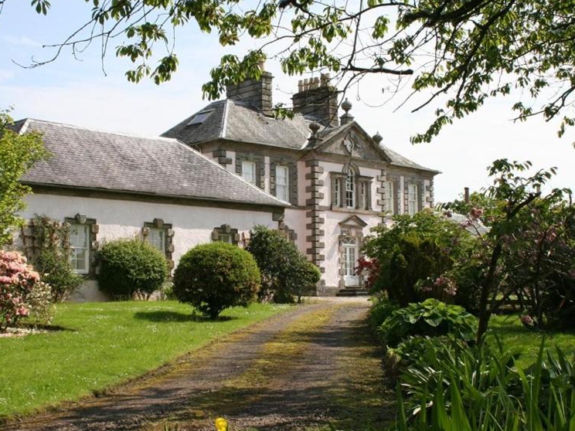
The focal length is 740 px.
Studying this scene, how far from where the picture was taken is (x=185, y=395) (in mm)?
8169

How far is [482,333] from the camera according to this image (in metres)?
6.59

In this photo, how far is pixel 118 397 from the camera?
8445 mm

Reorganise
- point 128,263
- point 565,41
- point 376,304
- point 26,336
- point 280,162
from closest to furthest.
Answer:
1. point 565,41
2. point 26,336
3. point 376,304
4. point 128,263
5. point 280,162

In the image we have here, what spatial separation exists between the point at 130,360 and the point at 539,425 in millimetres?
8754

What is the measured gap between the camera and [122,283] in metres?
23.7

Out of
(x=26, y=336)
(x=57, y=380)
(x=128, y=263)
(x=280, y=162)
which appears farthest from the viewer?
(x=280, y=162)

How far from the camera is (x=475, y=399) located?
338 cm

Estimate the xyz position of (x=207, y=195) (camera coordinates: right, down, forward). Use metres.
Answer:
(-2.88, -0.71, 26.57)

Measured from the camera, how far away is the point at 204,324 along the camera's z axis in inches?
648

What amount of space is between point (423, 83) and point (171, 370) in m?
5.55

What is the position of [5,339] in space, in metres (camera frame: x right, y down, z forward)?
(-5.05, 2.22, 13.12)

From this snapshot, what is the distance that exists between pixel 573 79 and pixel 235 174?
866 inches

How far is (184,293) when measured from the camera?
58.1 feet

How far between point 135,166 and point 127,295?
4.77m

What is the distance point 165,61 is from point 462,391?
16.6ft

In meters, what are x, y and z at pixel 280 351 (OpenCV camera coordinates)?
(-0.12, 2.19, 11.92)

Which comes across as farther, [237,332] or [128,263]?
[128,263]

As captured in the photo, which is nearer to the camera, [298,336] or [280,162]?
[298,336]

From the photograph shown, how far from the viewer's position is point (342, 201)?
1439 inches

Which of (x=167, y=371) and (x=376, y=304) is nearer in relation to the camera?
(x=167, y=371)

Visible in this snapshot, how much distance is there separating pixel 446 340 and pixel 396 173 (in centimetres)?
3406

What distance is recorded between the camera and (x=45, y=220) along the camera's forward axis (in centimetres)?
2253
